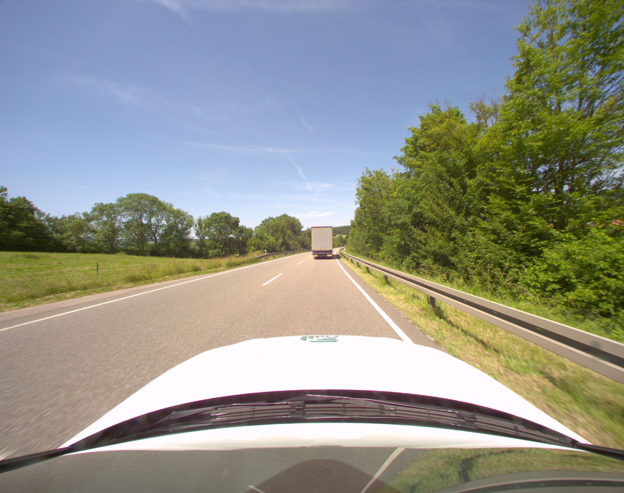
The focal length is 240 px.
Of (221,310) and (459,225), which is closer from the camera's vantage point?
(221,310)

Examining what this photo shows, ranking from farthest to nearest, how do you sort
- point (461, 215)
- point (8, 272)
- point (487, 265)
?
point (8, 272)
point (461, 215)
point (487, 265)

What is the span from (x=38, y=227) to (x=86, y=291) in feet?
314

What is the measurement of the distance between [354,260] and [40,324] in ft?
60.8

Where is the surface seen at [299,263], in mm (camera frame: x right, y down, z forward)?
(-1153, 1589, 21710)

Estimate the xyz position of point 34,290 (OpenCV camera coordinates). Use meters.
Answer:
(-10.67, 1.69, 9.32)

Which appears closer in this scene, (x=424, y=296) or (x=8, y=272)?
(x=424, y=296)

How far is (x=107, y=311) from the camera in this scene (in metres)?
5.96

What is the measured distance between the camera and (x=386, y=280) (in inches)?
362

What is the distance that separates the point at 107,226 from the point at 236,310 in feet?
297

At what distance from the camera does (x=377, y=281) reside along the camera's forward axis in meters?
9.57

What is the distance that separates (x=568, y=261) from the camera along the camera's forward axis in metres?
5.79

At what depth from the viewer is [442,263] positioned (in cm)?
1101

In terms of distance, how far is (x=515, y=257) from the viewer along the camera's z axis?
685cm

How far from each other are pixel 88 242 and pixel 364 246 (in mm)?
91750

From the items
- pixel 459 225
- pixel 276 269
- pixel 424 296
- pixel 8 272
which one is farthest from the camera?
pixel 8 272

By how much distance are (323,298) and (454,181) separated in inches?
346

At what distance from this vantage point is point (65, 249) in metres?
78.8

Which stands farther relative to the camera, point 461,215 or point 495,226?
point 461,215

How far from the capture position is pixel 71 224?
70801mm

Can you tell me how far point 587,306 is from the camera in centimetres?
518

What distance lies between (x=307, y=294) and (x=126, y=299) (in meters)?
5.58

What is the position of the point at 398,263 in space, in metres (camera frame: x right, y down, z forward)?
(5.23, 1.04, 14.22)
